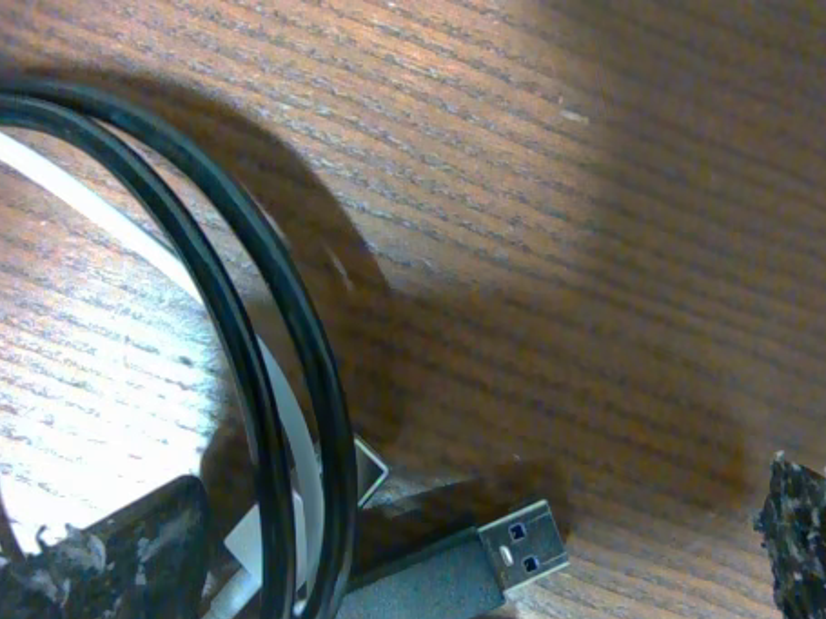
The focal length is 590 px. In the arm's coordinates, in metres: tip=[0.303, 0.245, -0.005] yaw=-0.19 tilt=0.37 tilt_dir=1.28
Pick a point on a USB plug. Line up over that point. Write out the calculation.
USB plug: at (507, 541)
Where the gripper would land: (472, 540)
Gap right in the image ~ 0.005 m
Gap up in the image ~ 0.000 m
Image right, in the arm's axes = (cos(yaw), sin(yaw)) = (cos(-0.19), sin(-0.19)) = (0.982, -0.189)
Image up, in the arm's axes = (-sin(yaw), cos(yaw)) = (0.189, 0.982)
Move = gap right * image right + gap up * image up = 0.005 * (0.982, -0.189) + 0.000 * (0.189, 0.982) = (0.005, -0.001) m
Target = tip + move = (0.303, 0.245) + (0.005, -0.001) = (0.308, 0.244) m
Length of the move = sqrt(0.005**2 + (-0.001)**2) = 0.005 m
Lined up to begin with (within 0.02 m)? 0.005 < 0.02, so yes
